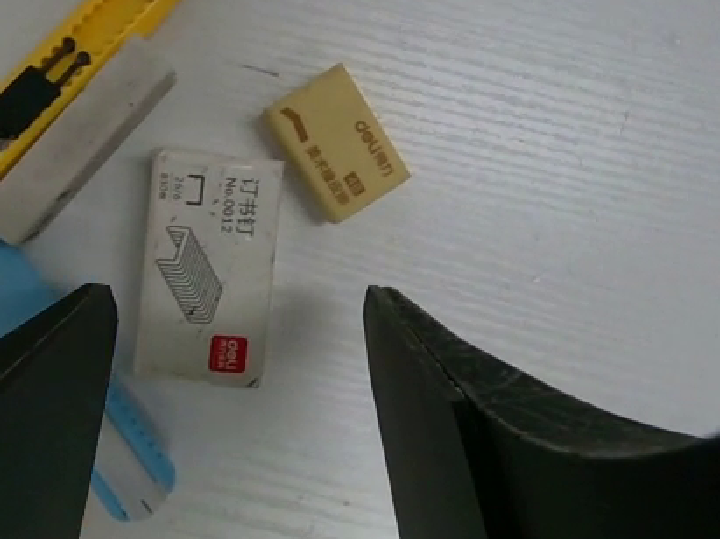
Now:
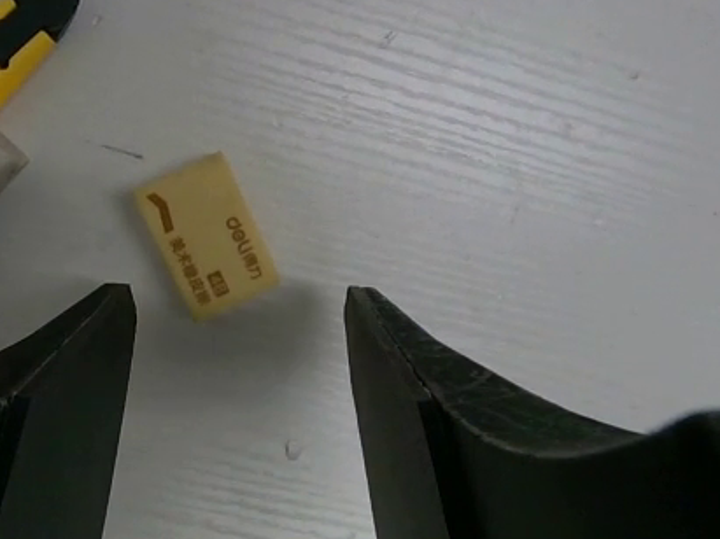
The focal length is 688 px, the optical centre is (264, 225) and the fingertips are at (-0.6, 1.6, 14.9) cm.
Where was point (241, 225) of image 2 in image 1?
[369, 128]
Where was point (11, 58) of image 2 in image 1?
out of view
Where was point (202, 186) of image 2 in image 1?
[329, 96]
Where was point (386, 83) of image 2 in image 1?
[499, 2]
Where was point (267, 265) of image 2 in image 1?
[397, 162]
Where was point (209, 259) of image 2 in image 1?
[343, 162]
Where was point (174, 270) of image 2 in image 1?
[312, 176]
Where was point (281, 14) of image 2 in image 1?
out of view
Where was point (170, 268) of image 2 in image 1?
[308, 175]
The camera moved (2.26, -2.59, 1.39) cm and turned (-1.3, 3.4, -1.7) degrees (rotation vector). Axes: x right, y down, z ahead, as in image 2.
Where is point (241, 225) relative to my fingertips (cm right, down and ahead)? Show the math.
Same point in image 1: (369, 128)
Lens distortion: small
With the camera's turn undone = (369, 128) rotated by (1.3, -3.4, 1.7) degrees = (331, 115)
Shift in y = 115 - 225 = -110 px
Pixels from centre = 115 - 225 = -110 px
Depth = (focal length * move down - pixels from centre * move ahead) / shift = (688 * (-2.59) - (-110) * 1.39) / (-110) = (-1781.92 - (-152.9)) / (-110) = -1629.02 / (-110) = 14.8 cm
Right of the camera = (x - centre x) * depth / focal length = (241 - 264) * 14.8 / 688 = -0.5 cm
Down from the camera = (y - centre y) * depth / focal length = (225 - 225) * 14.8 / 688 = 0.0 cm
Offset = (right, down, depth) - fingertips = (-0.5, 0.0, 14.8) - (-0.6, 1.6, 14.9) = (0.1, -1.6, -0.1) cm
Would closing now pinch that exact spot? maybe
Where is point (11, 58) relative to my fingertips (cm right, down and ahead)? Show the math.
Same point in image 1: out of view, so can't triangulate
Depth ~ 14.3 cm
Right of the camera = (x - centre x) * depth / focal length = (11 - 264) * 14.3 / 688 = -5.3 cm
Down from the camera = (y - centre y) * depth / focal length = (58 - 225) * 14.3 / 688 = -3.5 cm
Offset = (right, down, depth) - fingertips = (-5.3, -3.5, 14.3) - (-0.6, 1.6, 14.9) = (-4.7, -5.1, -0.6) cm
Would closing now pinch that exact spot? no
